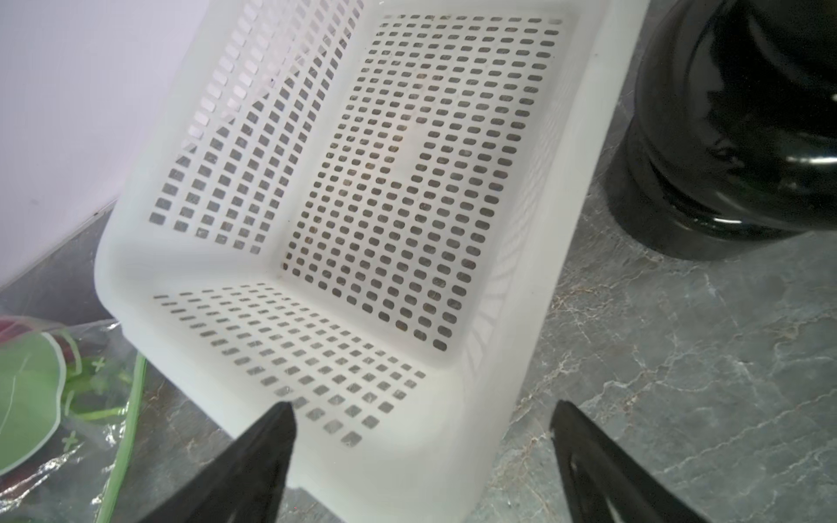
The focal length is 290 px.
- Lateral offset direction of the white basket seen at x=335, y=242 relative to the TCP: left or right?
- Easy: left.
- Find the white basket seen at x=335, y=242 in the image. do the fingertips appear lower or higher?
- The fingertips are lower in the image.
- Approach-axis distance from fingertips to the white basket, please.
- 0.168 meters or so.
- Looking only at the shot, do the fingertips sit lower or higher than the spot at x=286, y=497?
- In the shot, the fingertips appear higher than the spot at x=286, y=497.
